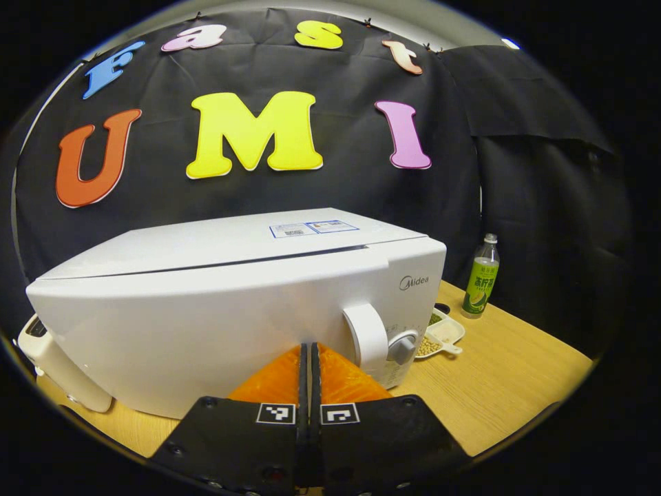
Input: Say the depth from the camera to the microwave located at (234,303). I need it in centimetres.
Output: 10.9 centimetres
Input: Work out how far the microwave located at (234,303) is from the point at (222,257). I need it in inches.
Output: 1.7 inches
